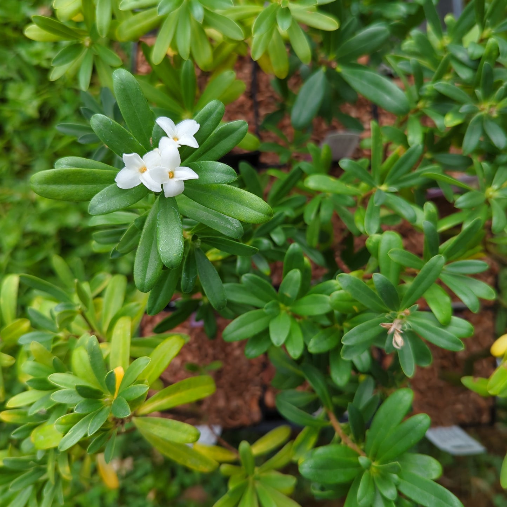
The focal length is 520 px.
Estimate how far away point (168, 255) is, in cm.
18.0
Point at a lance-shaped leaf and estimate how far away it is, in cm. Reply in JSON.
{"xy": [71, 183], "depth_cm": 18.6}
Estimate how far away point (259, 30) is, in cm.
23.3
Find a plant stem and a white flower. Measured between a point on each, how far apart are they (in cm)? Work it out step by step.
Plant stem: at (343, 434), depth: about 25.8 cm
White flower: at (172, 172), depth: about 18.1 cm
Offset across the image: about 13.9 cm
Depth offset = 25.8 - 18.1 = 7.7 cm
Distance = sqrt(offset across the image^2 + depth offset^2) = sqrt(13.9^2 + 7.7^2) = 15.9 cm
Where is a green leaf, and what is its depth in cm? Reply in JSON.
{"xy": [148, 255], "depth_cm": 19.3}
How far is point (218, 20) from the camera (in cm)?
23.8
